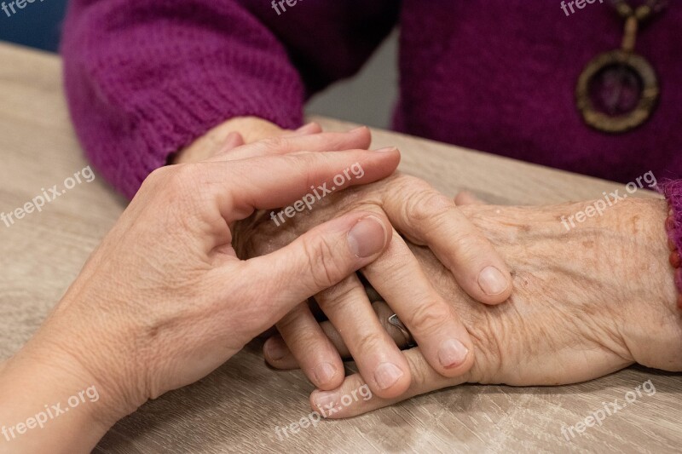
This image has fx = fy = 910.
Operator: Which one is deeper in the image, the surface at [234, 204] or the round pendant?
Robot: Looks like the round pendant.
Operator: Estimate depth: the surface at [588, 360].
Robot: Somewhere near 37.1 centimetres.
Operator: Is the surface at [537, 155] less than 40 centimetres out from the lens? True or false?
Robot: False
